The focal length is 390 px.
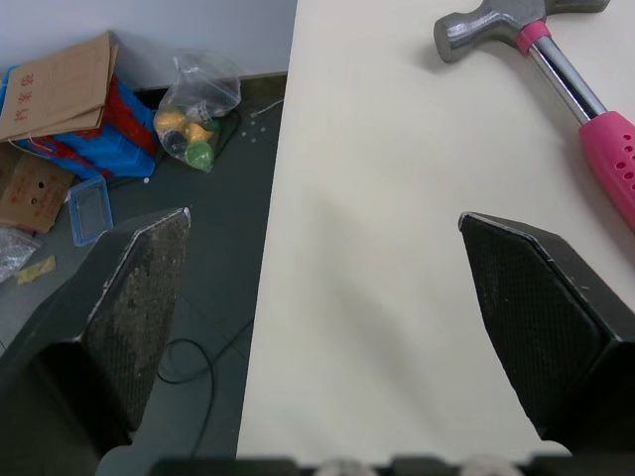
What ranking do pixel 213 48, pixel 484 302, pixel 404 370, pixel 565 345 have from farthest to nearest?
1. pixel 213 48
2. pixel 404 370
3. pixel 484 302
4. pixel 565 345

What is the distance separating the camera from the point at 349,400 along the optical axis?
0.508 feet

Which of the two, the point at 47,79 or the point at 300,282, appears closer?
the point at 300,282

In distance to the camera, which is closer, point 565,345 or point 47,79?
point 565,345

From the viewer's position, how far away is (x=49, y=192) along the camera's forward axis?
1139 mm

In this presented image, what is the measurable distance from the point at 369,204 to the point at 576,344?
13.0cm

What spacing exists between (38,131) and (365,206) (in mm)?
1001

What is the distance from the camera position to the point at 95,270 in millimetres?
64

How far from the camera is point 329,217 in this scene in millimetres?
189

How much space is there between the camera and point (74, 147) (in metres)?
1.01

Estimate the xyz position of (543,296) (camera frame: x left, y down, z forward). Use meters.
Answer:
(-0.039, 0.010, 0.067)

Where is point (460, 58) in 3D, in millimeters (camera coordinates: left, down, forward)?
(-74, -93, 200)

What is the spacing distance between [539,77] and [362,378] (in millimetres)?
162

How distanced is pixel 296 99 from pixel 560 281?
19.1 cm

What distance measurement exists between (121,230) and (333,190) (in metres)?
0.13

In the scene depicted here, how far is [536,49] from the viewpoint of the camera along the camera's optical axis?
18.4 cm

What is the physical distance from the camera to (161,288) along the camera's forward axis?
0.08m

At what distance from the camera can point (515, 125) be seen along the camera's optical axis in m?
0.18

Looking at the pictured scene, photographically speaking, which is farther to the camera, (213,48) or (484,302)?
(213,48)

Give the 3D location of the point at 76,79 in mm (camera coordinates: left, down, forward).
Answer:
(562, -369, 900)

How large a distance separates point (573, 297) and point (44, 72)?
4.005ft

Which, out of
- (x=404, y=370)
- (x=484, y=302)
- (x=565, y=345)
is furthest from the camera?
(x=404, y=370)

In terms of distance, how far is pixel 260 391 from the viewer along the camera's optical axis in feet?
0.55
